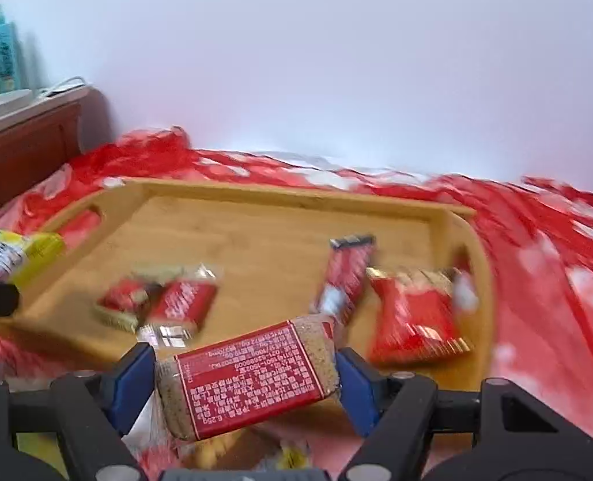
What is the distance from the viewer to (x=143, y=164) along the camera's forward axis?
63.4cm

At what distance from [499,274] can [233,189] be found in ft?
0.893

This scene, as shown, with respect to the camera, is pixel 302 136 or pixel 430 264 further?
pixel 302 136

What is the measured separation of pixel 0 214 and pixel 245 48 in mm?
441

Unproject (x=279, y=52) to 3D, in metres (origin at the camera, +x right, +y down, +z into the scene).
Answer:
(-0.020, -0.288, 0.616)

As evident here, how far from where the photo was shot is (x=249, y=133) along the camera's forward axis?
2.272 ft

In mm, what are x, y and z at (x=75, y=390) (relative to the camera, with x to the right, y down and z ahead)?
(-46, 32, 79)

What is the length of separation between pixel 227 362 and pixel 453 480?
0.093 m

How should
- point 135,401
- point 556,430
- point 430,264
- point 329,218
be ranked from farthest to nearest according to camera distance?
point 329,218
point 430,264
point 135,401
point 556,430

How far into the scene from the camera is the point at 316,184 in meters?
0.518

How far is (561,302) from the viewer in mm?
296

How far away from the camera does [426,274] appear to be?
26.1cm

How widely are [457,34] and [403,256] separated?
1.281 feet

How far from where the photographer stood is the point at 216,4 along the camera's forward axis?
595 mm

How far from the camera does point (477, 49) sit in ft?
1.778

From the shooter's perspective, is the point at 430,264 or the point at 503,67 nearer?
the point at 430,264

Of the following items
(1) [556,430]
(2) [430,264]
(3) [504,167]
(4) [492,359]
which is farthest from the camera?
(3) [504,167]

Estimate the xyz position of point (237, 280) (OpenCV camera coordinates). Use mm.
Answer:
(-45, 30, 324)

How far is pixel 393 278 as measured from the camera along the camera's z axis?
26.7 centimetres

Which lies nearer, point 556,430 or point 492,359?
point 556,430

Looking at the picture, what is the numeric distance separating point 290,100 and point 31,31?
55.5 cm

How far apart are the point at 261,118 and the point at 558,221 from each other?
47.0 cm

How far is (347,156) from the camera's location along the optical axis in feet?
2.210
